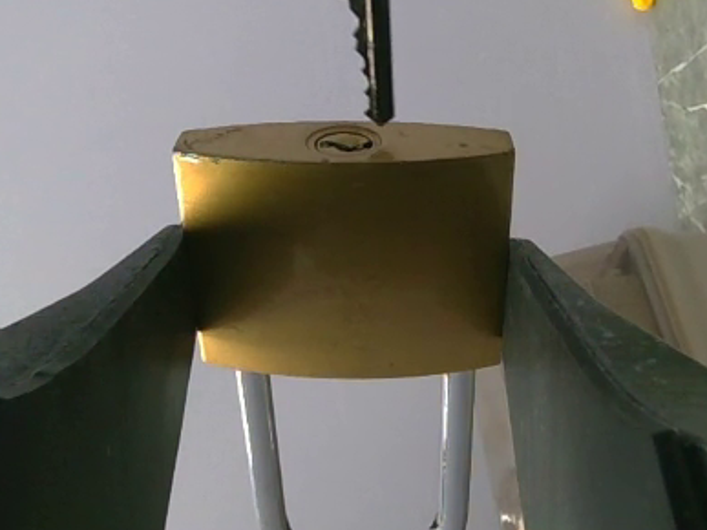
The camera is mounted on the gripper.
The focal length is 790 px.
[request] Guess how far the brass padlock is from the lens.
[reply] In camera coordinates, the brass padlock has a depth of 4.9 inches.
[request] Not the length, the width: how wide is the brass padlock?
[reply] Width-wise, the brass padlock comes in at 2.1 inches.
